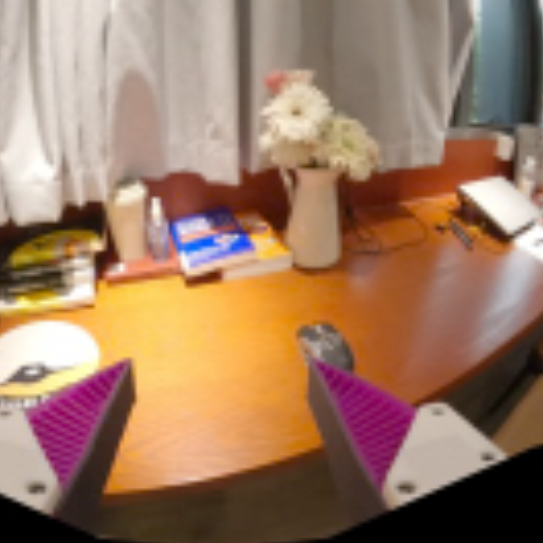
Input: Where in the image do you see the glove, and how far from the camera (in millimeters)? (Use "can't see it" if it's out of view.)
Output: can't see it
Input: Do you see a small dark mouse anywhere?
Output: Yep.
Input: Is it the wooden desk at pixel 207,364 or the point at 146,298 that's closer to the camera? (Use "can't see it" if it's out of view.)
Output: wooden desk at pixel 207,364
